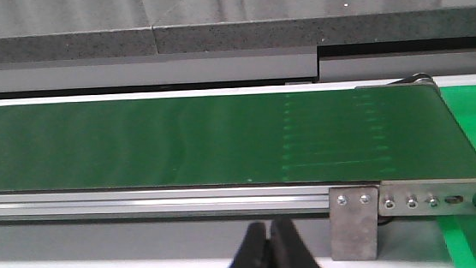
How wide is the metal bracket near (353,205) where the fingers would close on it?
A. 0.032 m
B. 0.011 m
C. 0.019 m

A

